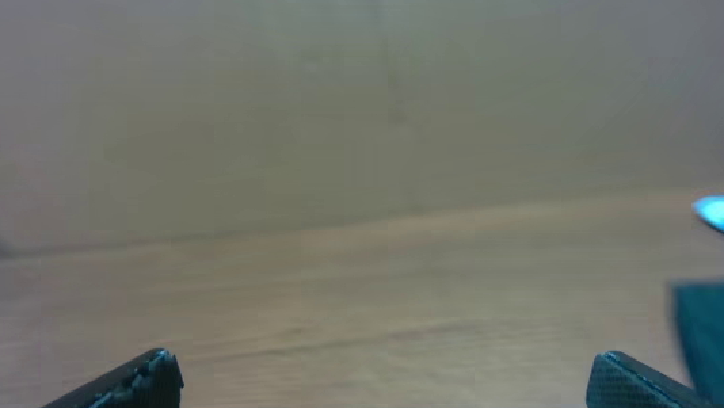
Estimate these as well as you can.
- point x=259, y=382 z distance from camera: 15.3 in
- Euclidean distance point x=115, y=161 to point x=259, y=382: 20.5 in
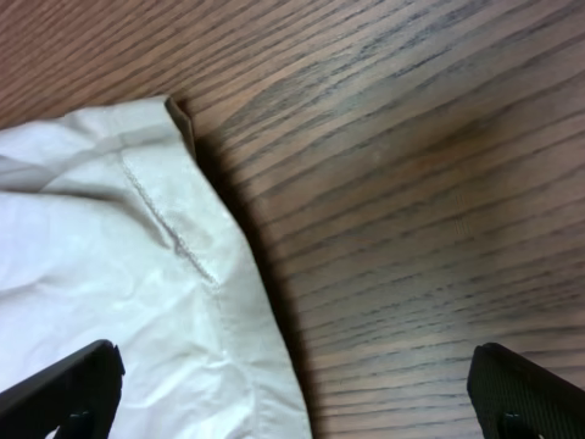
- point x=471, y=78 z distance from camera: 5.4 in
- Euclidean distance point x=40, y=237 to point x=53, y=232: 0.4 in
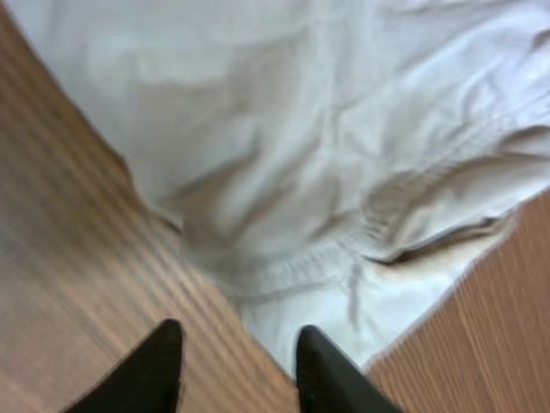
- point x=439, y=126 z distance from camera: 6.8 in
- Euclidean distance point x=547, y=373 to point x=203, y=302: 11.9 in
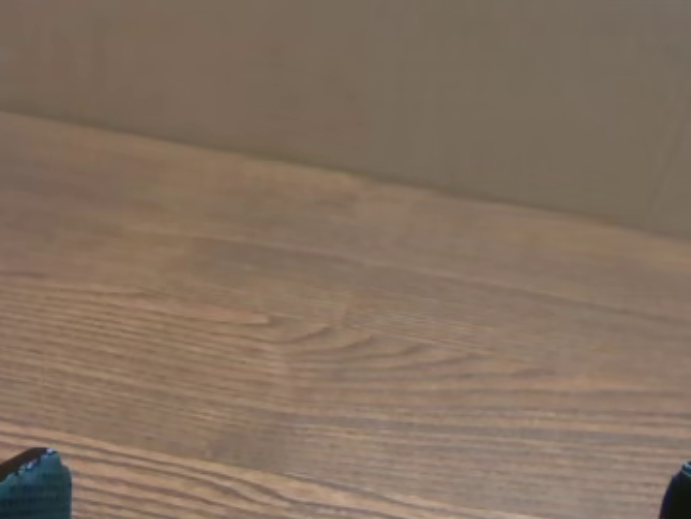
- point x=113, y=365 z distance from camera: 13.9 in
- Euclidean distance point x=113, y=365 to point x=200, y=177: 10.3 in
